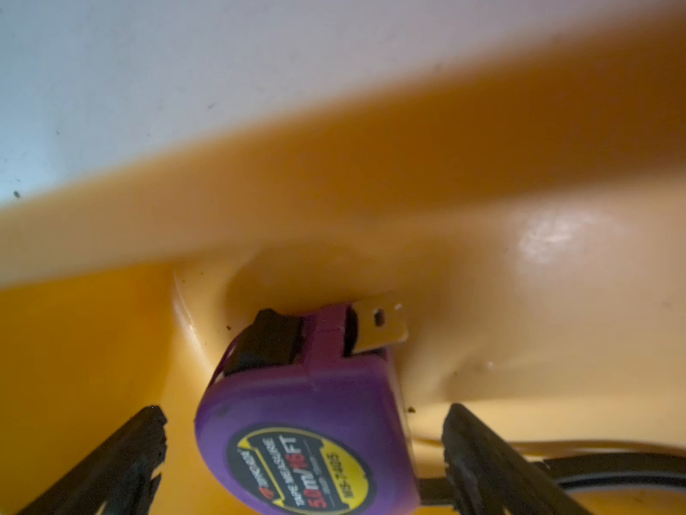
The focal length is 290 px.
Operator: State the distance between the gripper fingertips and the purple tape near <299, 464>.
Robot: approx. 14 millimeters
